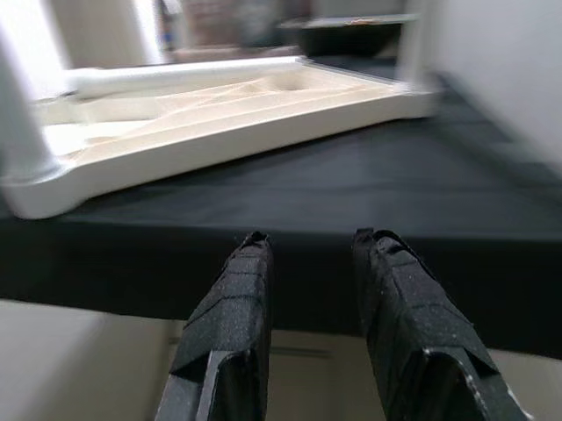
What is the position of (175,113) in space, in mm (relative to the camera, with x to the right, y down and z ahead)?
(-122, -107, 391)

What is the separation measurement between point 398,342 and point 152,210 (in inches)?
9.02

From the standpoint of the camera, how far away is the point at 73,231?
0.26m

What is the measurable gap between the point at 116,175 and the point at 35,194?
0.192 ft

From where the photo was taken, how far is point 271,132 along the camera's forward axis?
1.133 feet

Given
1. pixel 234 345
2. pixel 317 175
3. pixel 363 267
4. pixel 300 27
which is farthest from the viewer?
pixel 300 27

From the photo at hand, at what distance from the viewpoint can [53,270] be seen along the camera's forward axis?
27.4cm

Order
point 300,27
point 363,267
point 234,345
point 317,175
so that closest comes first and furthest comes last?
point 234,345, point 363,267, point 317,175, point 300,27

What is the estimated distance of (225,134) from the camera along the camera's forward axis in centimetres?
32.6

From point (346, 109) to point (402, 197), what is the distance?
0.15m

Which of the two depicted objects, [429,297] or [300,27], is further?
[300,27]

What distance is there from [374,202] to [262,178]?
0.10m

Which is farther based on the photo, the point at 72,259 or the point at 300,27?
the point at 300,27

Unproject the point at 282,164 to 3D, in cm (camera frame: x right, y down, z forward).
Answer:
(-0.1, -3.9, 31.4)

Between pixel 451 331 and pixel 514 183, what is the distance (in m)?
0.24

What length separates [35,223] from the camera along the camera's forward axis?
25.9 cm

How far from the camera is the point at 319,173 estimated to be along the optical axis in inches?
11.63

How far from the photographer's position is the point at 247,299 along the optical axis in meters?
0.07

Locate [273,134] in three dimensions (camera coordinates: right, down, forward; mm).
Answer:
(-10, -73, 347)

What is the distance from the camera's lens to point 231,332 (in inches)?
2.47

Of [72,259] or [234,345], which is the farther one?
[72,259]

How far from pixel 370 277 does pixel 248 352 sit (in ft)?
0.13

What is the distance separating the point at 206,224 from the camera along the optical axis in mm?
240
